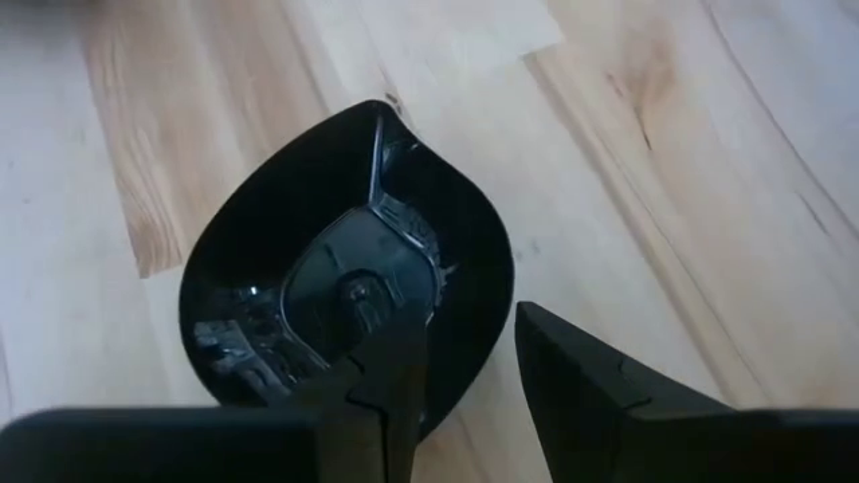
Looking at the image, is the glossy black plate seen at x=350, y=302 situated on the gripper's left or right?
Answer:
Left
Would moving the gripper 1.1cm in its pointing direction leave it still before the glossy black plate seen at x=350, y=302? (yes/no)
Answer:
Yes
